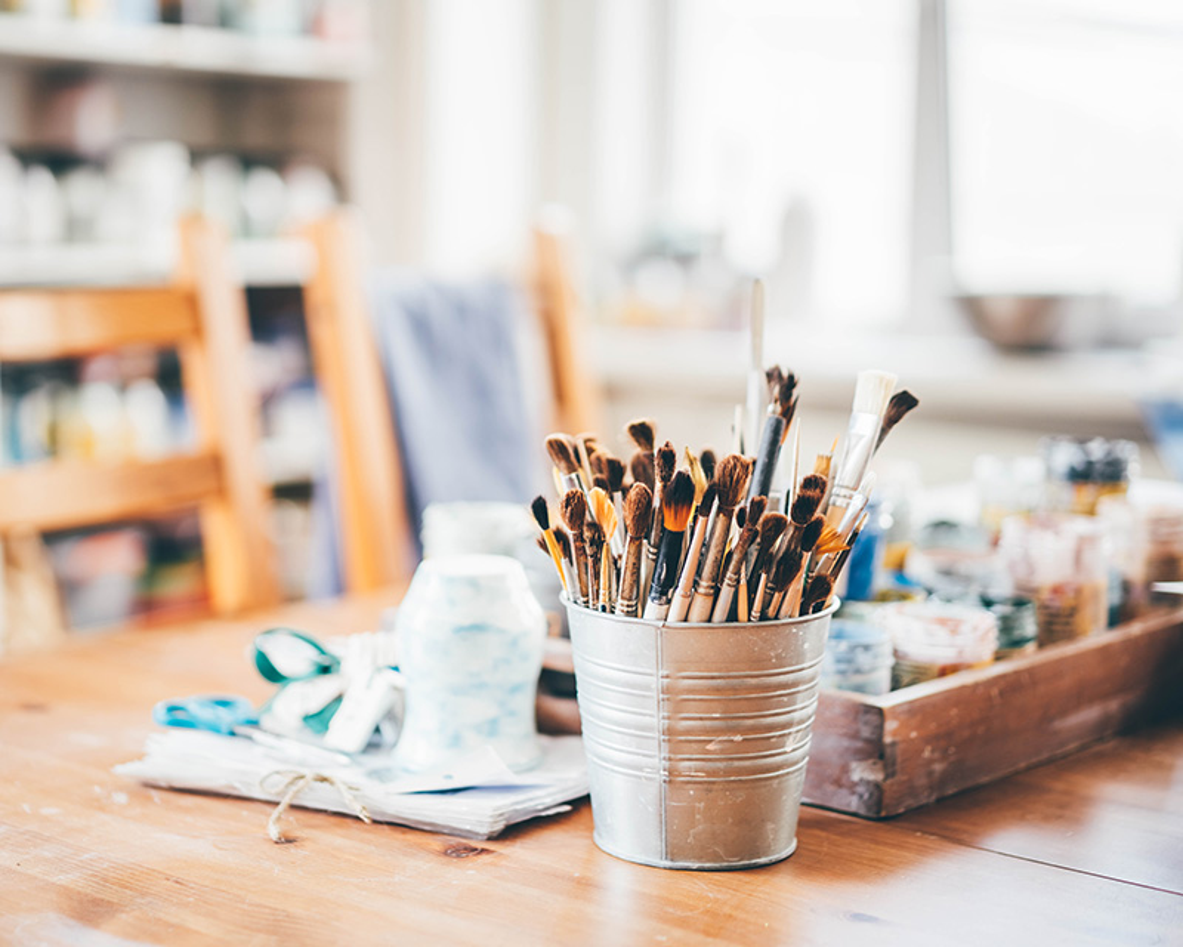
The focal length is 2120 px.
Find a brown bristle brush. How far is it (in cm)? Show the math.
Location: (720, 531)
Opposite edges: (698, 620), (738, 455)
Size in pixels = sqrt((738 - 698)**2 + (620 - 455)**2) = 170 px
Real size ~ 8.0 cm
Depth = focal length * real size / size in pixels = 2120 * 8.0 / 170 = 99.8 cm
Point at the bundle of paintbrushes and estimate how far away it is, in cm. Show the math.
Location: (716, 517)
Opposite edges: (550, 555), (873, 475)
Size in pixels = sqrt((873 - 550)**2 + (555 - 475)**2) = 333 px
Real size ~ 15.9 cm
Depth = focal length * real size / size in pixels = 2120 * 15.9 / 333 = 101.2 cm
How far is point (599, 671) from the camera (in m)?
1.04
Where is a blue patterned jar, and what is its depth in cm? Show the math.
Location: (469, 662)
Opposite edges: (465, 755), (475, 555)
Size in pixels = sqrt((475 - 465)**2 + (755 - 555)**2) = 200 px
Real size ~ 10.7 cm
Depth = focal length * real size / size in pixels = 2120 * 10.7 / 200 = 113.4 cm
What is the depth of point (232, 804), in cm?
112.1
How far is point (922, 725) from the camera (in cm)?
112.7
